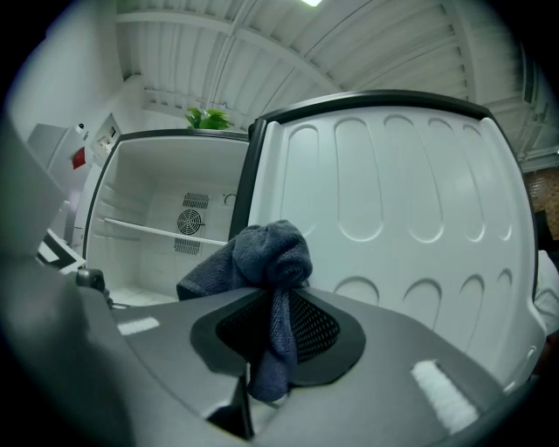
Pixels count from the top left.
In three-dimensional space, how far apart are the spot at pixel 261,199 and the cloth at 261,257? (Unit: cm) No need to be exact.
Around 6 cm.
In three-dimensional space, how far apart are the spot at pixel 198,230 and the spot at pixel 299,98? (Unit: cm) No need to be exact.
Around 207 cm.
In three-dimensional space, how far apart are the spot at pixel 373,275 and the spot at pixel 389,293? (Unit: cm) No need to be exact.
Around 2 cm.
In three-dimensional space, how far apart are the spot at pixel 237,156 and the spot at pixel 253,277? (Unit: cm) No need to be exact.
Around 26 cm.
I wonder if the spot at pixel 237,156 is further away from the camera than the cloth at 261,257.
Yes.
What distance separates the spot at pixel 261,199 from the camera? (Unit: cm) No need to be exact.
Somewhere near 14 cm.
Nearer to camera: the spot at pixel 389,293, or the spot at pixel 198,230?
the spot at pixel 389,293
